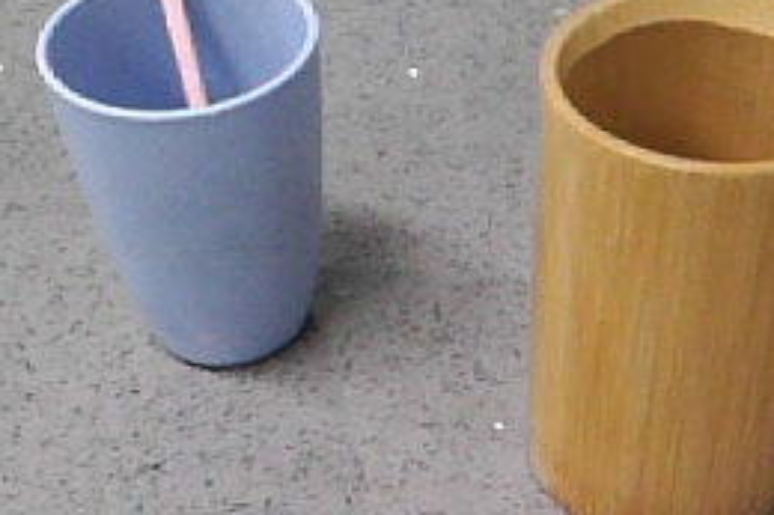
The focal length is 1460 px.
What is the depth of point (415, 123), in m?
0.562
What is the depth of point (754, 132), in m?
0.393
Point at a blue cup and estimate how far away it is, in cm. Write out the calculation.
Pixel: (203, 197)
Edges: (74, 167), (318, 163)
Span in pixels = sqrt((318 - 74)^2 + (167 - 163)^2) = 244 px
True span ≈ 6.9 cm
Distance from the camera = focal length * true span / span in pixels = 1460 * 6.9 / 244 = 41.3 cm
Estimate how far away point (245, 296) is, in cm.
44.3
